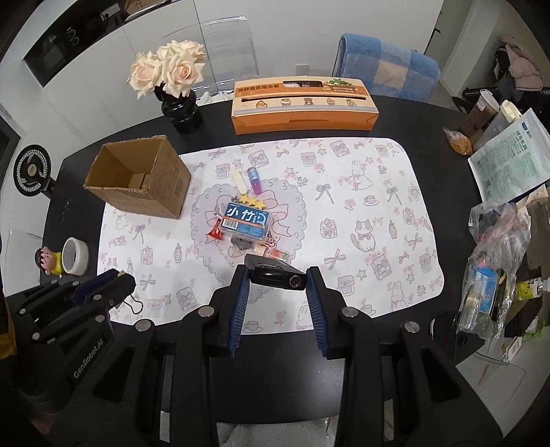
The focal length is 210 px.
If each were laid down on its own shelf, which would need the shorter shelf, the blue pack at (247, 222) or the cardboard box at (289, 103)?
the blue pack
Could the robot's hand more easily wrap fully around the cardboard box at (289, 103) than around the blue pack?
no
